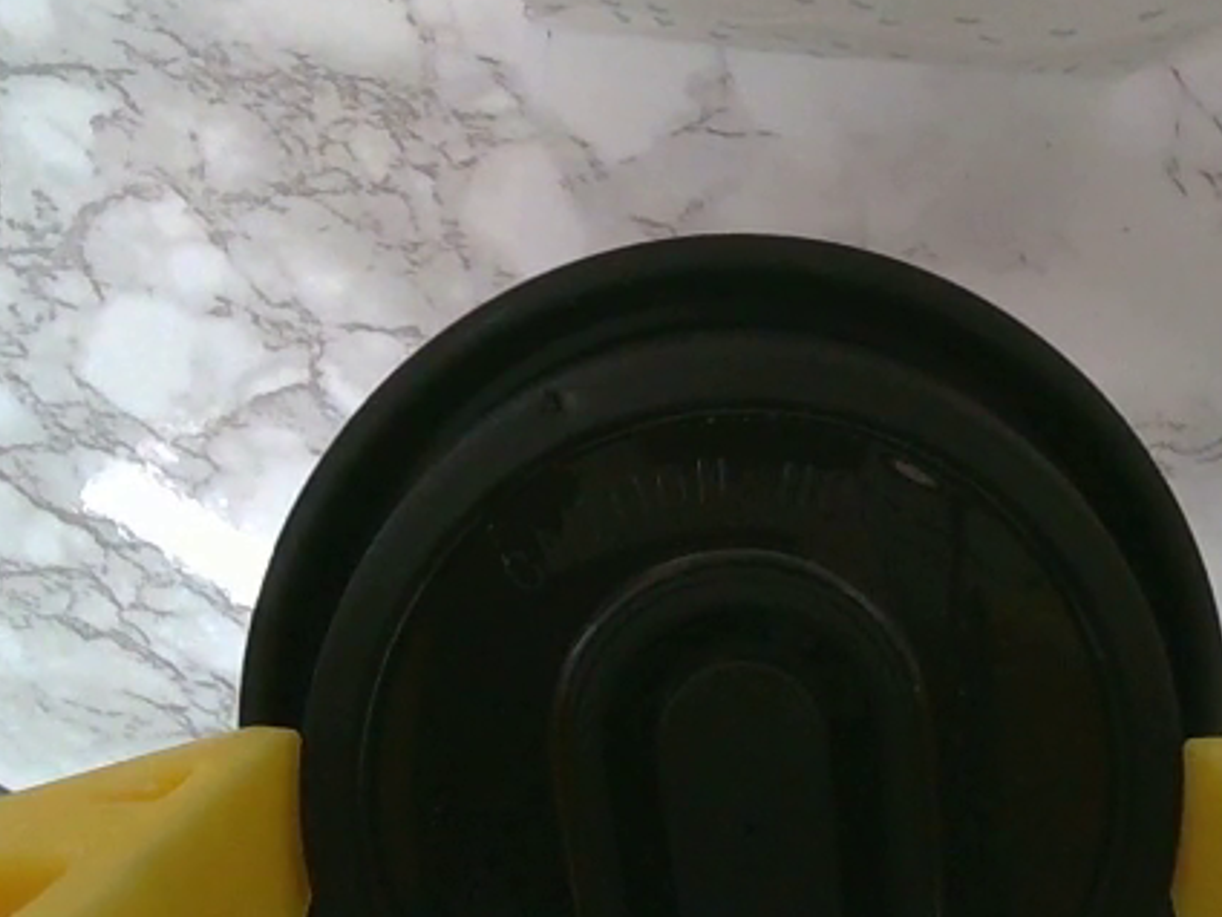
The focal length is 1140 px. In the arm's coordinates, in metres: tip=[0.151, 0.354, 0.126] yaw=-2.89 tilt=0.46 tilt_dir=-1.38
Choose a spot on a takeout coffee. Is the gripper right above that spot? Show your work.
Takeout coffee: pixel (736, 520)
Going straight down, the gripper lands at: (739, 787)
Error right in the picture ≈ -0.001 m
Error up in the picture ≈ 0.022 m
Picture right, in the arm's axes = (cos(yaw), sin(yaw)) = (cos(-2.89), sin(-2.89)) = (-0.969, -0.249)
Picture up, in the arm's axes = (-sin(yaw), cos(yaw)) = (0.249, -0.969)
Move = error right * picture right + error up * picture up = -0.001 * (-0.969, -0.249) + 0.022 * (0.249, -0.969) = (0.006, -0.021) m
Target = tip + move = (0.151, 0.354) + (0.006, -0.021) = (0.157, 0.333) m
Distance to move = sqrt(0.006^2 + (-0.021)^2) = 0.022 m
Lined up (within 0.02 m)? 0.022 >= 0.02, so no
